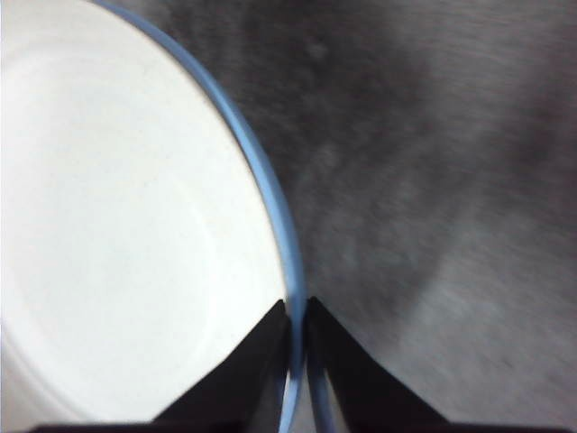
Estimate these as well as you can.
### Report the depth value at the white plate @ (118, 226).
roughly 16.0 cm

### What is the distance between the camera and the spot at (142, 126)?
roughly 14.5 cm

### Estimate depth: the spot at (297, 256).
roughly 11.5 cm

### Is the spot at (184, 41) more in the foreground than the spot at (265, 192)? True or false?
false

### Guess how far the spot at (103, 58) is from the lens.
roughly 13.9 cm

